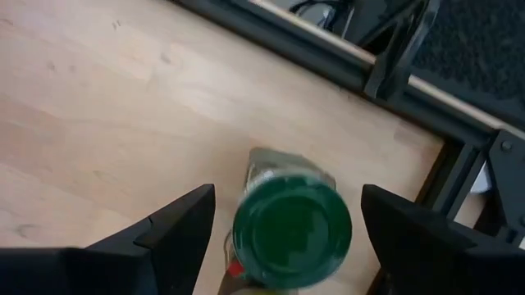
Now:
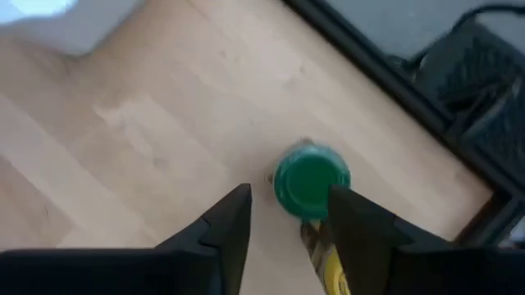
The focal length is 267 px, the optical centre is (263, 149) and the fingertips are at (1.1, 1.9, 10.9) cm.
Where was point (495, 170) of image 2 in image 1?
[437, 117]
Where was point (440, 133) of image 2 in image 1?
[360, 90]
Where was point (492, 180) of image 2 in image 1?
[437, 129]
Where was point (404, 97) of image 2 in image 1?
[305, 58]
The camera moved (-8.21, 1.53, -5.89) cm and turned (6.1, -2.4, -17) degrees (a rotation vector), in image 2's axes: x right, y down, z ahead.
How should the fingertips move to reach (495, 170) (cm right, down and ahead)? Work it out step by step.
Same point in image 1: (437, 117)
Lens distortion: small
With the camera's turn undone = (437, 117) rotated by (-6.1, 2.4, 17) degrees = (451, 200)
Parallax in x = 451 - 495 = -44 px
Pixels from centre = 451 - 263 = 188 px
Depth = (focal length × move right - pixels from centre × move ahead) / parallax = (267 × (-8.21) - 188 × (-5.89)) / (-44) = (-2192.07 - (-1107.32)) / (-44) = -1084.75 / (-44) = 24.7 cm
Right of the camera ≈ 21.8 cm
Down from the camera ≈ 2.0 cm
Offset = (right, down, depth) - fingertips = (21.8, 2.0, 24.7) - (1.1, 1.9, 10.9) = (20.7, 0.1, 13.8) cm
Between the fingers? no
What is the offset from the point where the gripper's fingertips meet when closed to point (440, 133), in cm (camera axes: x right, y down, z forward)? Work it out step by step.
Same point in image 1: (360, 90)
Lens distortion: small
With the camera's turn undone = (360, 90) rotated by (-6.1, 2.4, 17) degrees = (380, 151)
Parallax in x = 380 - 440 = -60 px
Pixels from centre = 380 - 263 = 117 px
Depth = (focal length × move right - pixels from centre × move ahead) / parallax = (267 × (-8.21) - 117 × (-5.89)) / (-60) = (-2192.07 - (-689.13)) / (-60) = -1502.94 / (-60) = 25.0 cm
Right of the camera ≈ 16.8 cm
Down from the camera ≈ -1.5 cm
Offset = (right, down, depth) - fingertips = (16.8, -1.5, 25.0) - (1.1, 1.9, 10.9) = (15.7, -3.4, 14.1) cm
Between the fingers? no
